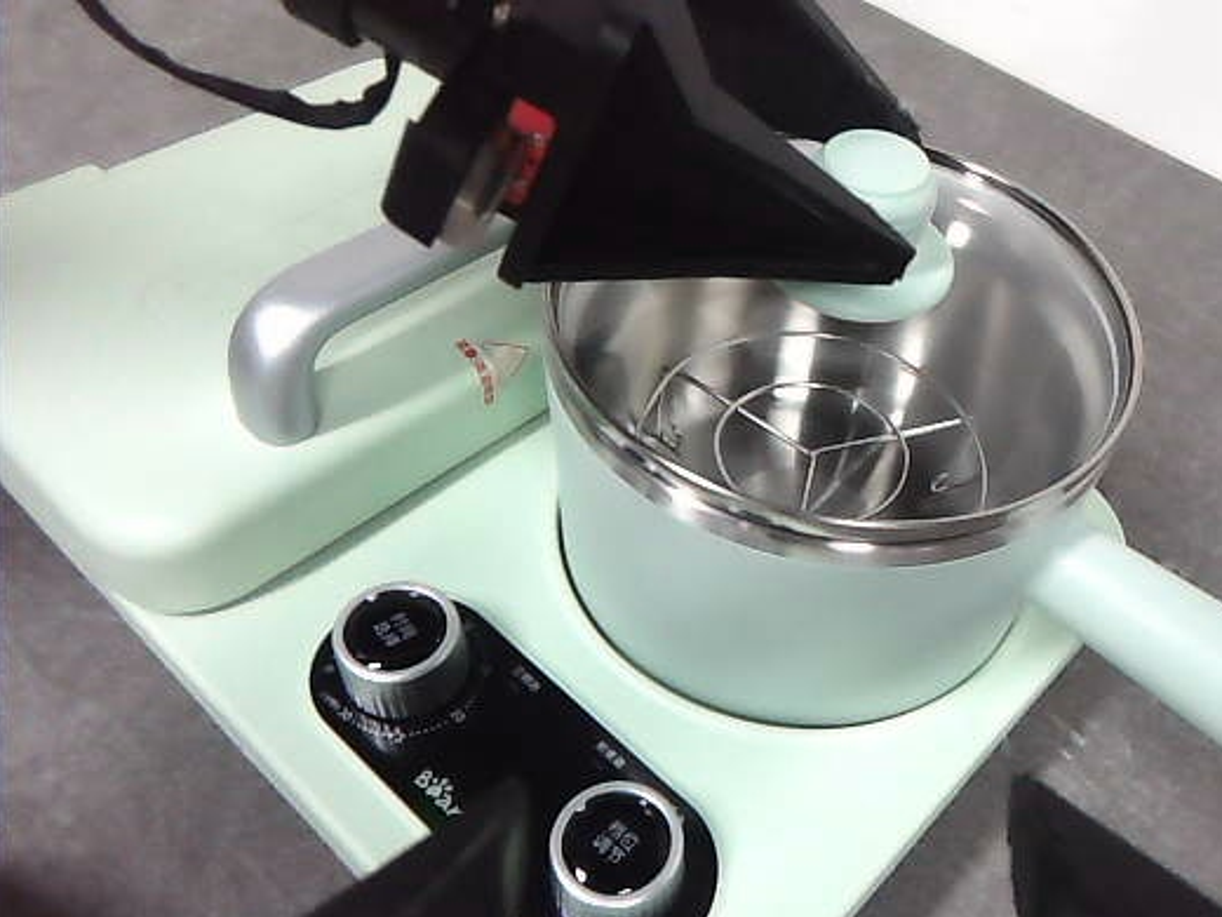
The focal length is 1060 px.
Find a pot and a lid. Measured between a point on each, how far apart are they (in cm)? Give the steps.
Pot: at (786, 539), depth ≈ 23.8 cm
Lid: at (905, 440), depth ≈ 33.6 cm
Offset across the image ≈ 5.2 cm
Depth offset = 33.6 - 23.8 = 9.8 cm
Straight-line distance = √(offset across the image² + depth offset²) = √(5.2² + 9.8²) = 11.1 cm
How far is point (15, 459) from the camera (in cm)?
29.9
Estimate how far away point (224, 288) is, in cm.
33.9
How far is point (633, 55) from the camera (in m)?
0.20
